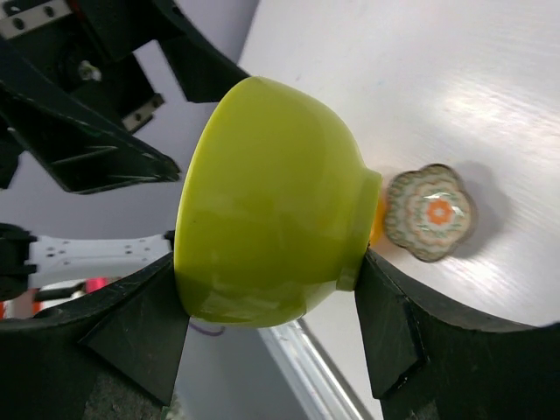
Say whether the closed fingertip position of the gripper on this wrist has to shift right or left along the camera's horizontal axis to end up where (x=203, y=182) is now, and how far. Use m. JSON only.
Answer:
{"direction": "left", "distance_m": 0.020}

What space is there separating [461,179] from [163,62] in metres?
0.64

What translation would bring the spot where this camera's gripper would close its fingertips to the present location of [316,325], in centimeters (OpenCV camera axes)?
(4.9, 15.7, 36.5)

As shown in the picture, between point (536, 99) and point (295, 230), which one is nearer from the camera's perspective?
point (295, 230)

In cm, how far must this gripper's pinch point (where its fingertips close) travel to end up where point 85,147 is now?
13.3

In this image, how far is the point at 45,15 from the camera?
0.652 ft

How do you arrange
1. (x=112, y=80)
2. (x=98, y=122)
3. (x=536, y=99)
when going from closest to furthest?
1. (x=98, y=122)
2. (x=112, y=80)
3. (x=536, y=99)

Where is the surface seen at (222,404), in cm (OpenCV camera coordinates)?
(-13.4, 41.0, 71.3)

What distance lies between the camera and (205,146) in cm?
10.7

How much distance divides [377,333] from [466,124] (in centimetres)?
32.0

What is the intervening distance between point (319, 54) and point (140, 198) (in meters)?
0.57

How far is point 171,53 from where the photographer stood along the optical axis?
0.817 feet

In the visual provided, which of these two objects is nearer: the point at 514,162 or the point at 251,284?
the point at 251,284

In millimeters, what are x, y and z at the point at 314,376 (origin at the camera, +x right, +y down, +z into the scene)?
(41, 250, 508)

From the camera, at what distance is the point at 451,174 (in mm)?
332

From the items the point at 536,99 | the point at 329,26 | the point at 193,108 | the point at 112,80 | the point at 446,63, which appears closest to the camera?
the point at 112,80

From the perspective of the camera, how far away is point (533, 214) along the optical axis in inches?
12.06

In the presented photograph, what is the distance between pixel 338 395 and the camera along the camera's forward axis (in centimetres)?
47.0

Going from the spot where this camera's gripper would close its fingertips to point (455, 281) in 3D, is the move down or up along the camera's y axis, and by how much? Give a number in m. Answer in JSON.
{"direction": "down", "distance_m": 0.058}

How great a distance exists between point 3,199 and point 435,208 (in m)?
0.82

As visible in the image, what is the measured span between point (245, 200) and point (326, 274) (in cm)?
4.0

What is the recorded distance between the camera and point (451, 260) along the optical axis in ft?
1.19

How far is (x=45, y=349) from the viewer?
0.06 metres

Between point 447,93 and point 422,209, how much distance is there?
0.429 ft

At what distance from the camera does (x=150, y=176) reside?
0.628 feet

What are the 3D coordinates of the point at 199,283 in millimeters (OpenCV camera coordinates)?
(-28, 25, 112)

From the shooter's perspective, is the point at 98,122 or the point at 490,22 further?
the point at 490,22
